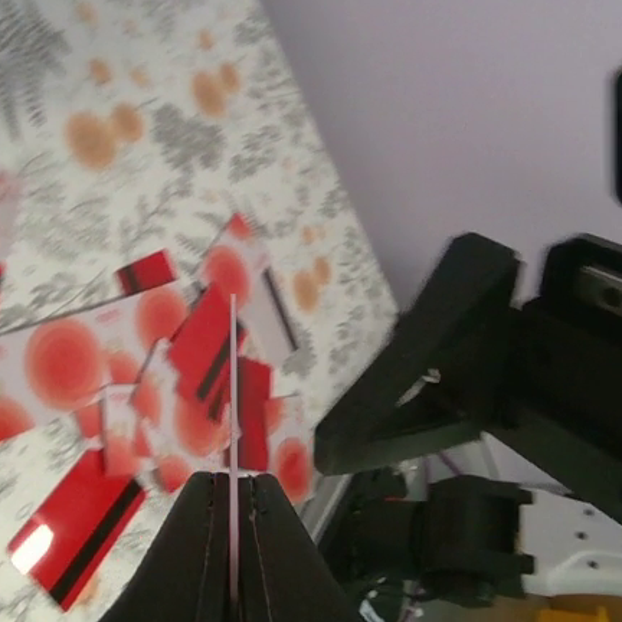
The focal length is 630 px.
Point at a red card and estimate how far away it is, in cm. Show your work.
Location: (61, 544)
Edge pixels: (36, 580), (114, 477)
Apparent span = √((114 - 36)² + (580 - 477)²) = 129 px
Real span ≈ 7.0 cm
Distance = focal length · real span / apparent span = 630 · 7.0 / 129 = 34.2 cm
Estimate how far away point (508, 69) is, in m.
0.591
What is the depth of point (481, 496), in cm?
45.9
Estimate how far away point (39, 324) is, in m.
0.357
